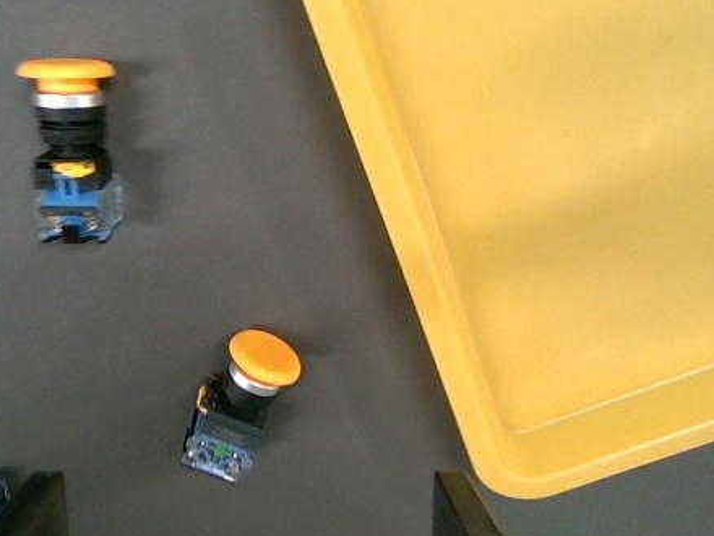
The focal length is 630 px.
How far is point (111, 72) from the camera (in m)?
0.27
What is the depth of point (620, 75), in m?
0.29
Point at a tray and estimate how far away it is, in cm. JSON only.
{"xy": [560, 57], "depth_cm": 28.4}
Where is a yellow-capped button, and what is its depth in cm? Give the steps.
Position in the image: (262, 354)
Endpoints: (230, 341), (298, 375)
Apparent span = √((298 - 230)² + (375 - 341)²) = 76 px
True span ≈ 3.8 cm
Depth = focal length · true span / apparent span = 630 · 3.8 / 76 = 31.5 cm
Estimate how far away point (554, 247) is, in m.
0.32
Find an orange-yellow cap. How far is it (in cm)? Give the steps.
Position in the image: (59, 75)
Endpoints: (18, 76), (112, 76)
Apparent span = 112 - 18 = 94 px
True span ≈ 3.8 cm
Depth = focal length · true span / apparent span = 630 · 3.8 / 94 = 25.5 cm
